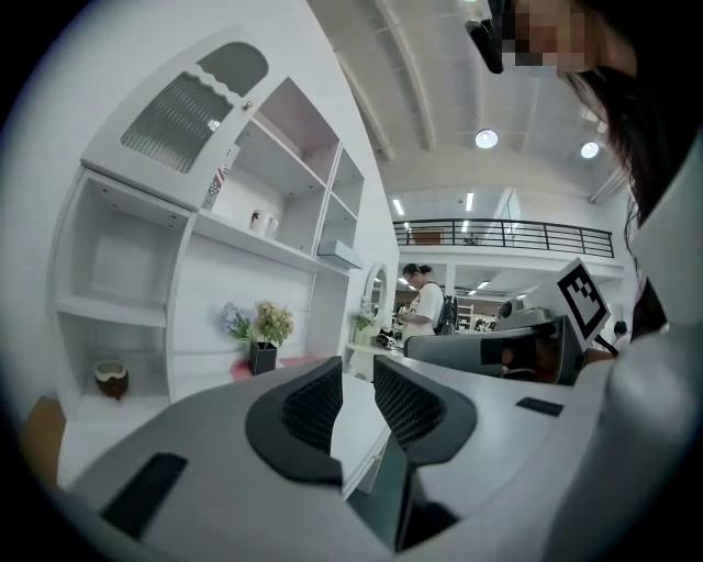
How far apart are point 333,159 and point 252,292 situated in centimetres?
71.1

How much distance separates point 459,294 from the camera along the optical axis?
5.574 metres

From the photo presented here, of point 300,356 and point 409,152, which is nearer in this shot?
point 300,356

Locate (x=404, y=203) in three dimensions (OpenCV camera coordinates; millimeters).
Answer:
(1878, -2760, 5680)

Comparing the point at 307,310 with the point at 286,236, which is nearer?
the point at 286,236

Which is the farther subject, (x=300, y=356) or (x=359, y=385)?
(x=300, y=356)

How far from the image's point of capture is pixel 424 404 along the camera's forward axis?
0.207ft

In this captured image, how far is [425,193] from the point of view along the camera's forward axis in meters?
5.141

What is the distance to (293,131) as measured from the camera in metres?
0.644

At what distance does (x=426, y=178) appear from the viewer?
182.23 inches

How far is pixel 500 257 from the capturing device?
3324mm

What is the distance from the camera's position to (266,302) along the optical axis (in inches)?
27.55

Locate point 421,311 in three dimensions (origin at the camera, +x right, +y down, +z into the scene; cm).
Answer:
(55.7, 27.4, 130.2)

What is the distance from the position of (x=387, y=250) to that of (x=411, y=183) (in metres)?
4.091

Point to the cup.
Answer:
(111, 379)

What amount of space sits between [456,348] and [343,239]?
86.2 centimetres

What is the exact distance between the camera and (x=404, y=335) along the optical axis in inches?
56.36

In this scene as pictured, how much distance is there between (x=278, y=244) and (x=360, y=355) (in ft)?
3.776
